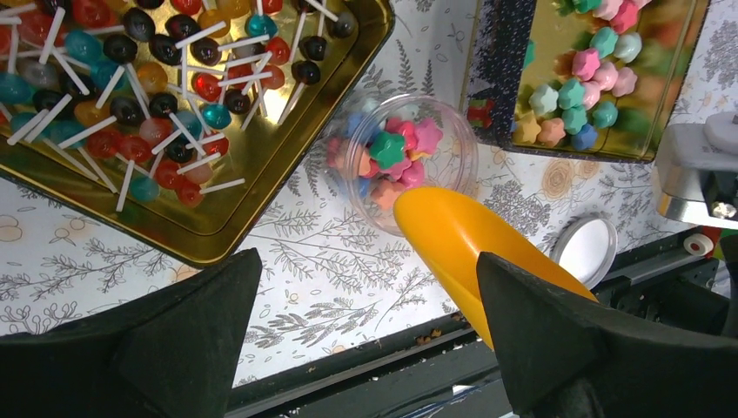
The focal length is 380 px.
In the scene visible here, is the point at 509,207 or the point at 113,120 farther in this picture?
the point at 509,207

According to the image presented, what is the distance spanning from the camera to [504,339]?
117 millimetres

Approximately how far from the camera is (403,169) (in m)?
0.258

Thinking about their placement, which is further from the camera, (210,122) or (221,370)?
(210,122)

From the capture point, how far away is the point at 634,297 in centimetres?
45.8

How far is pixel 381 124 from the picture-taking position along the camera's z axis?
232mm

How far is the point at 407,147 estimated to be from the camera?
0.240 metres

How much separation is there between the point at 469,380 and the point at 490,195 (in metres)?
0.198

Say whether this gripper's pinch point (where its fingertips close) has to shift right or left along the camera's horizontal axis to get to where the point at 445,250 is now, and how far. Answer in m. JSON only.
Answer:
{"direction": "right", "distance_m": 0.039}

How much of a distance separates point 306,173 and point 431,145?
87 millimetres

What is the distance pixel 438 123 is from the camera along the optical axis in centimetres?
25.5

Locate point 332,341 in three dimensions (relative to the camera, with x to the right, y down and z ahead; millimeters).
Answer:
(-31, 104, 303)

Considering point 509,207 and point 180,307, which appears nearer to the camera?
point 180,307

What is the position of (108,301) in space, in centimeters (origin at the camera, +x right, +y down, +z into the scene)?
(-16.2, 5.5, 22.8)

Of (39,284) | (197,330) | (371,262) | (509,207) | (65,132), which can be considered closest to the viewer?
(197,330)

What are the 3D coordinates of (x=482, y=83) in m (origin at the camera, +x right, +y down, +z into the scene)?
(0.078, -0.091, 0.261)

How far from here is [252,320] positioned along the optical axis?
0.885 ft

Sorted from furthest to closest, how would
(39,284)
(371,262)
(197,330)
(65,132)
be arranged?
(371,262)
(39,284)
(65,132)
(197,330)

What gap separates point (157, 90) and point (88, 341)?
17.2 cm

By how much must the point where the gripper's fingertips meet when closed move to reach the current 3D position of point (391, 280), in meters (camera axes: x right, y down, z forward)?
(0.019, 0.037, 0.159)

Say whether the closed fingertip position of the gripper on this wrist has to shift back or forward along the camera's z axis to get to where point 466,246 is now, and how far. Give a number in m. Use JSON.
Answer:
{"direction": "forward", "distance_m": 0.041}

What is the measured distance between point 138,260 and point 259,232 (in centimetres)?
7.4

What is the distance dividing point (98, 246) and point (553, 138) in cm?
33.1

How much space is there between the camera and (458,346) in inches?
14.38

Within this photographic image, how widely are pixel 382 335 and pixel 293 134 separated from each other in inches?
7.38

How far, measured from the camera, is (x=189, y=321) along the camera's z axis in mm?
94

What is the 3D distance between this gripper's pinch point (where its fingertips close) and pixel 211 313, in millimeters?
62
